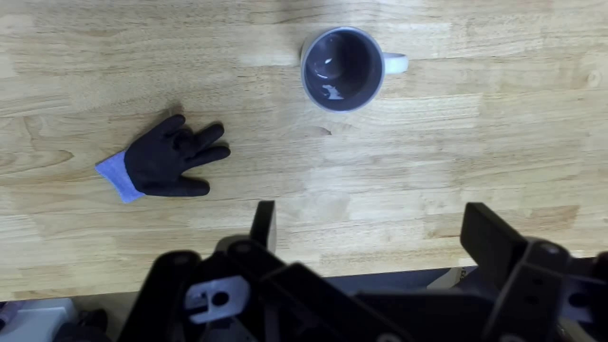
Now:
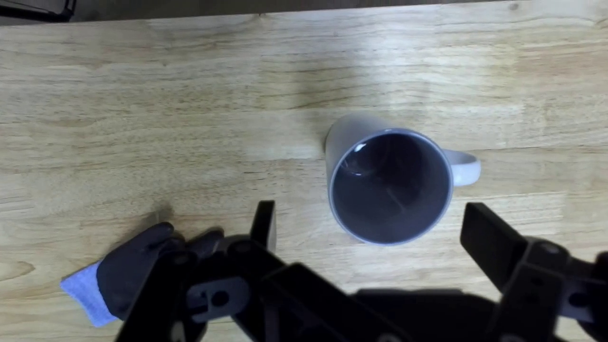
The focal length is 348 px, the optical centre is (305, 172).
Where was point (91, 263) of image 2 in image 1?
[119, 151]
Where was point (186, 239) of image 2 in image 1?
[193, 131]
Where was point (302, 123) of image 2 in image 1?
[283, 35]
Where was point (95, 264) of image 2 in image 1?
[122, 152]
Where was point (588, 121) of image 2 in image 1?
[499, 37]
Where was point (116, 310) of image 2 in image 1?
[141, 187]
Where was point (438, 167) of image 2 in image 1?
[376, 58]
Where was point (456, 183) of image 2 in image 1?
[389, 72]
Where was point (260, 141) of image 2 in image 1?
[250, 50]
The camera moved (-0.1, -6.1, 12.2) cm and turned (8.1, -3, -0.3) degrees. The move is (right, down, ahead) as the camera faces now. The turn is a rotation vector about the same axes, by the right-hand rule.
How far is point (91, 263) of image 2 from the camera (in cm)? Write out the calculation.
Match in image 1: (119, 151)
Lens distortion: small
Without the rotation = (119, 151) rotated by (-8.1, 3, 0.3) degrees = (142, 199)
Shift in y = 199 - 263 = -64 px
Pixels from centre = 199 - 172 = 27 px
Depth = (focal length × move down - pixels from centre × move ahead) / shift = (348 × (-6.1) - 27 × 12.2) / (-64) = (-2122.8 - 329.4) / (-64) = -2452.2 / (-64) = 38.3 cm
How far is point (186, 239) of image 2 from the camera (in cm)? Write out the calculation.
Match in image 1: (193, 131)
Lens distortion: small
Without the rotation = (193, 131) rotated by (-8.1, 3, 0.3) degrees = (214, 180)
Shift in y = 180 - 239 = -59 px
Pixels from centre = 180 - 172 = 8 px
Depth = (focal length × move down - pixels from centre × move ahead) / shift = (348 × (-6.1) - 8 × 12.2) / (-59) = (-2122.8 - 97.6) / (-59) = -2220.4 / (-59) = 37.6 cm
